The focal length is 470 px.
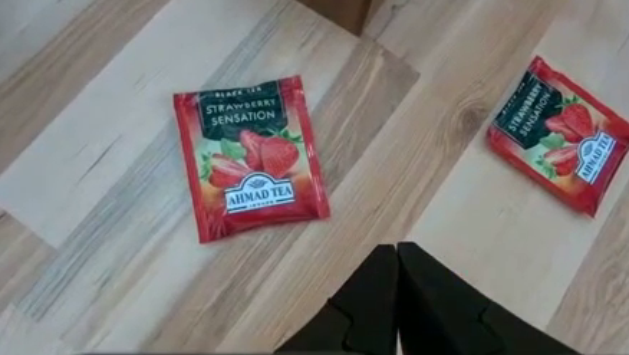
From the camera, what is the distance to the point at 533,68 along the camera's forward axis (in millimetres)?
258

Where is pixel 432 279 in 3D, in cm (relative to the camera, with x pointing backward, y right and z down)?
(-8.2, 2.1, 1.8)

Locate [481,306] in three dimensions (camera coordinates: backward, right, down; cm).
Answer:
(-7.1, 2.6, 2.0)

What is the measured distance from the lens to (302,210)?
230mm

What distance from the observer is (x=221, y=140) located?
9.19 inches

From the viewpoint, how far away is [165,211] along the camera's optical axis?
23.1 cm

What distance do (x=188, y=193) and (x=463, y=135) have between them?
14.6cm

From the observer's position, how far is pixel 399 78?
252mm

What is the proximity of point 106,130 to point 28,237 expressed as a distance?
0.061 metres

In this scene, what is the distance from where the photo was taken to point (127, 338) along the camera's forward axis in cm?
21.8

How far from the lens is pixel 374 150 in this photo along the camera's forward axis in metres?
0.243

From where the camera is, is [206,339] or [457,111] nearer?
[206,339]

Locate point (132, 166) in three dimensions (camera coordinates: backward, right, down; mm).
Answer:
(-234, -88, -5)

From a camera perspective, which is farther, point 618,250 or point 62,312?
point 618,250

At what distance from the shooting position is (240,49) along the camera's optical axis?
0.250m

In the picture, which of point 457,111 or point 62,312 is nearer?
point 62,312

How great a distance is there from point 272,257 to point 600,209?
0.594ft

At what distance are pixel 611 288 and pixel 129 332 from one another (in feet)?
0.803

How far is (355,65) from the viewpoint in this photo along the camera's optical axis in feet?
0.828

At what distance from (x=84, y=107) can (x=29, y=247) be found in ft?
0.232

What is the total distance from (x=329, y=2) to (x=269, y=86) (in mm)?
54
